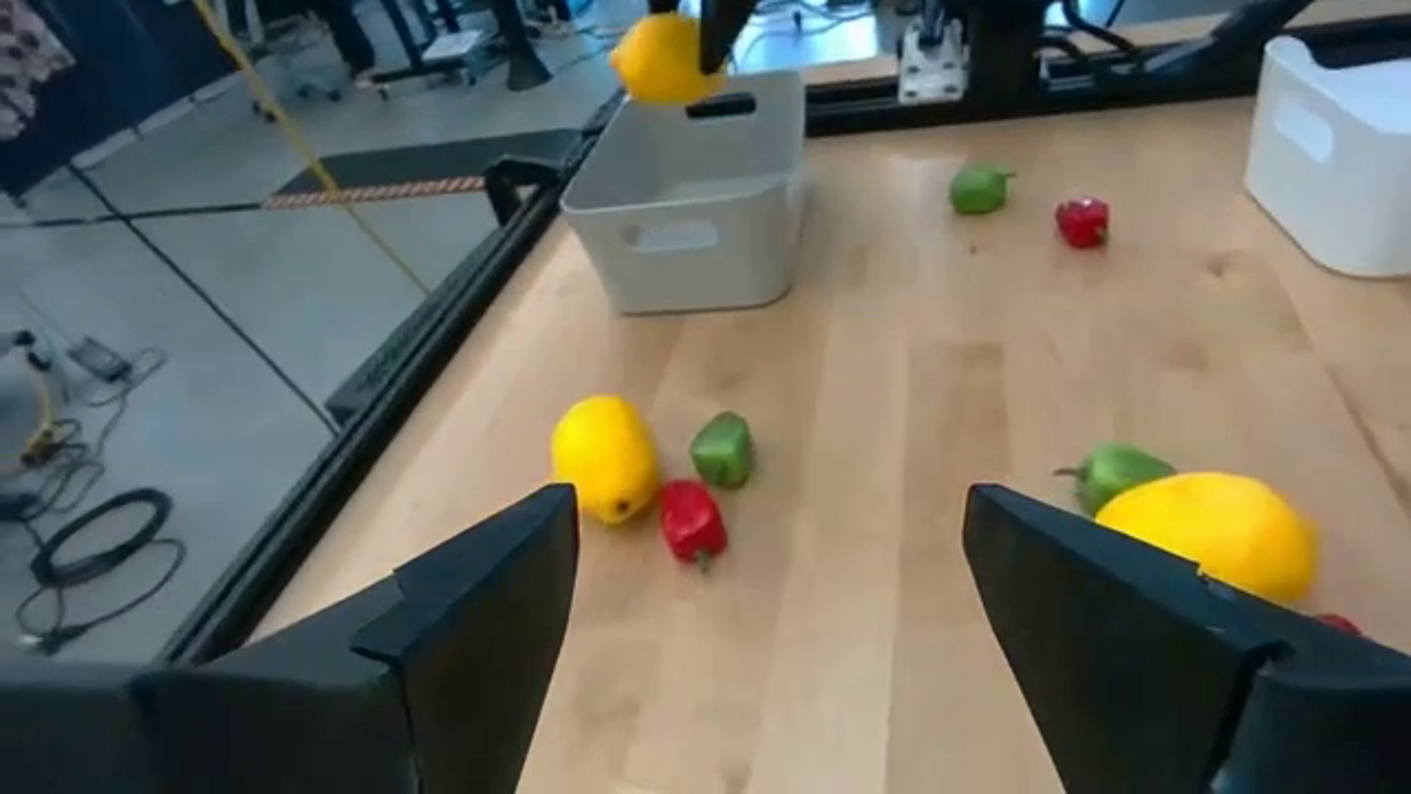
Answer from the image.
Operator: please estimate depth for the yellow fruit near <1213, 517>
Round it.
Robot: Approx. 9 in
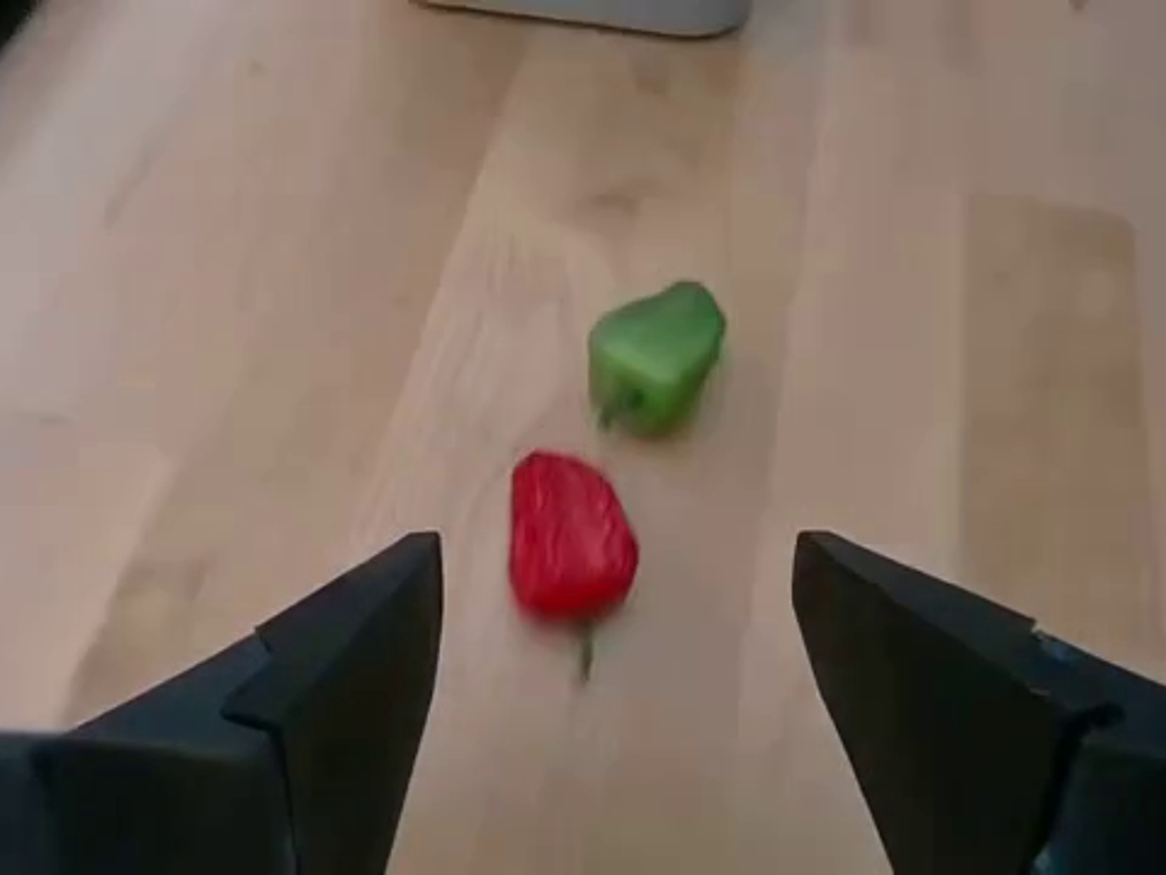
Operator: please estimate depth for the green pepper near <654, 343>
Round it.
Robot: Approx. 7 in
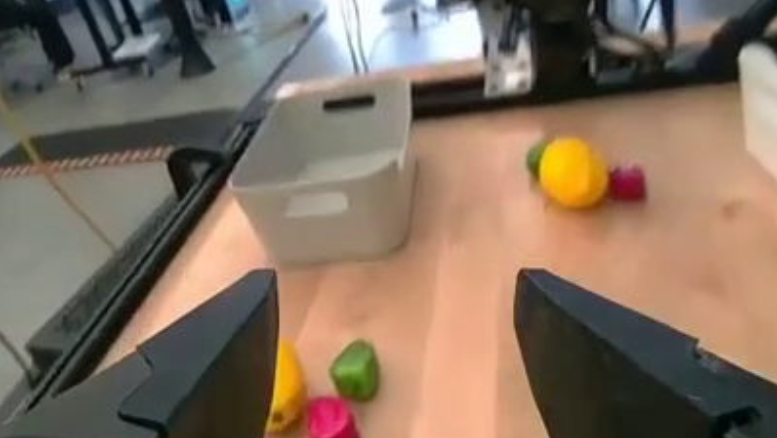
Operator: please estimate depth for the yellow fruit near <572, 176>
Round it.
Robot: Approx. 20 in
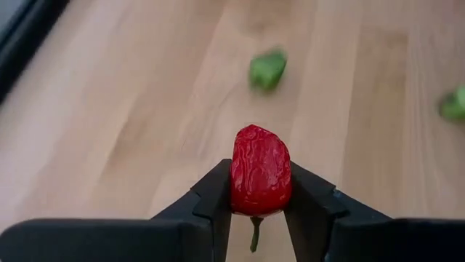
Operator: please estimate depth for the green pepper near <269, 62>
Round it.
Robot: Approx. 8 in
